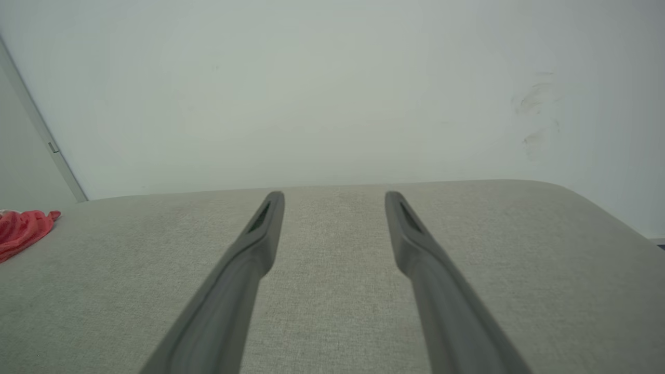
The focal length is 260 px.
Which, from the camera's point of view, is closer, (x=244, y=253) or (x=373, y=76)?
(x=244, y=253)

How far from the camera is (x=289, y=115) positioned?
0.646 metres

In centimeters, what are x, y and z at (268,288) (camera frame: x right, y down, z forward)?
(-6.6, 11.1, 26.8)

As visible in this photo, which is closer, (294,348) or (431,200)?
(294,348)

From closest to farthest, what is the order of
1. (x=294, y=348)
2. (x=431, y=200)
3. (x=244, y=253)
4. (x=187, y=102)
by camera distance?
(x=244, y=253) < (x=294, y=348) < (x=431, y=200) < (x=187, y=102)

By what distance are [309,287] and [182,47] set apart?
0.663 metres

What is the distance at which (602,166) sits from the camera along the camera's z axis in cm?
58.5

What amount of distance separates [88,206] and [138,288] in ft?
1.395

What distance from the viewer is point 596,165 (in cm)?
58.8

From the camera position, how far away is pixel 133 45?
0.625 meters

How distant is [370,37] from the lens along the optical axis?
0.547 meters

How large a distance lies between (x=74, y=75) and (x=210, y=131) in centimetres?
43.0

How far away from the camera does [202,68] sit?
24.68 inches

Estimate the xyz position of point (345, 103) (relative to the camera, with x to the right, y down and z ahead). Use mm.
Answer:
(34, -196, 613)

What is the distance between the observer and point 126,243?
0.372 metres

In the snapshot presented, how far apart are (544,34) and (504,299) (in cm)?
56.5

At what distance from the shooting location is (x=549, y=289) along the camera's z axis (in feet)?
0.780

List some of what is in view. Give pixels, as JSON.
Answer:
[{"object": "garment", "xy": [23, 228]}]
